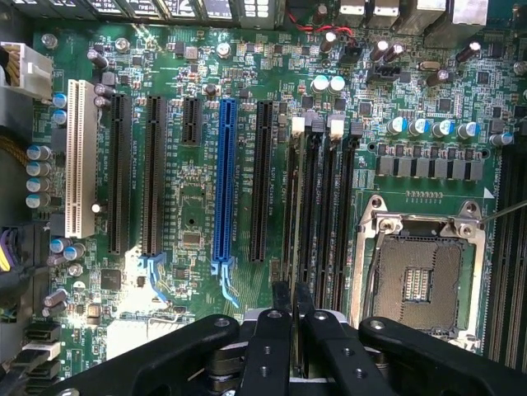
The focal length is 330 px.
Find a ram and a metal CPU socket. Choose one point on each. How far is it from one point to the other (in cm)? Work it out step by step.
Ram: at (291, 213), depth ~ 18.6 cm
Metal CPU socket: at (421, 280), depth ~ 18.9 cm
Gap across the image ~ 8.6 cm
Depth gap = 18.9 - 18.6 = 0.3 cm
Total distance = sqrt(gap across the image**2 + depth gap**2) = sqrt(8.6**2 + 0.3**2) = 8.6 cm
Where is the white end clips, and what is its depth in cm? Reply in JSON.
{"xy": [298, 126], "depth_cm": 16.9}
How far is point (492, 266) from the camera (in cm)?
19.0
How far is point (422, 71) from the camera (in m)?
0.183
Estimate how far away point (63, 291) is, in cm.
19.1
